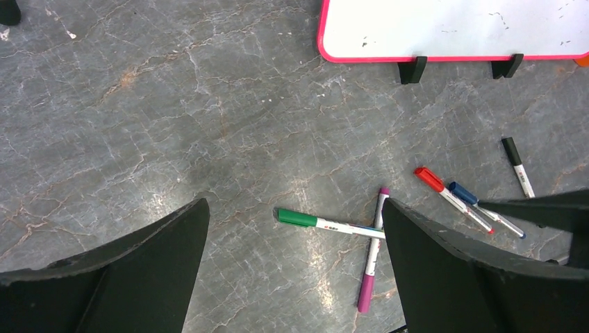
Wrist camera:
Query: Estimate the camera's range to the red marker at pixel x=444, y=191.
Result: 14.5 inches
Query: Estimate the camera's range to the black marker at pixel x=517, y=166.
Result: 16.1 inches
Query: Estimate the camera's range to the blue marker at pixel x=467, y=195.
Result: 14.8 inches
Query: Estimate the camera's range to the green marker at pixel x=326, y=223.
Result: 12.5 inches
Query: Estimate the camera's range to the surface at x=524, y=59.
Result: 15.4 inches
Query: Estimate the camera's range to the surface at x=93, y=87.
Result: 10.6 inches
